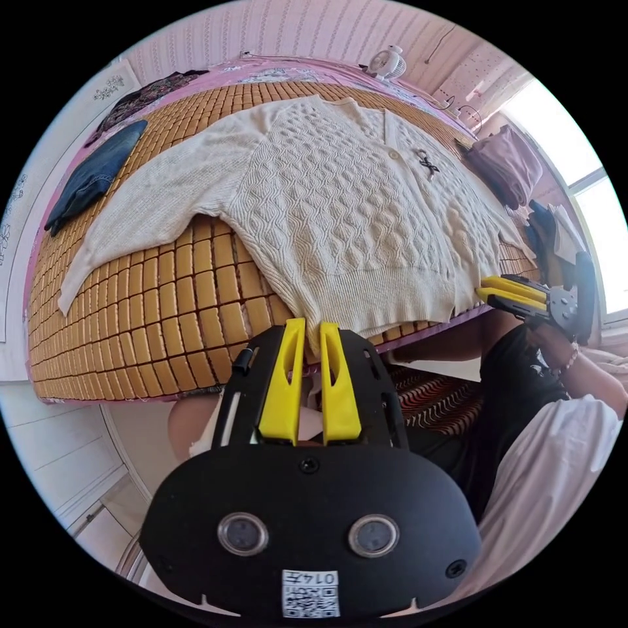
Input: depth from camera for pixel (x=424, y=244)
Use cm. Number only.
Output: 22.3
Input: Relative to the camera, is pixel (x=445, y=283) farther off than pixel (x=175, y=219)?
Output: yes
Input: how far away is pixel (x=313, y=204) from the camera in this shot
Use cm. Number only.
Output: 20.5
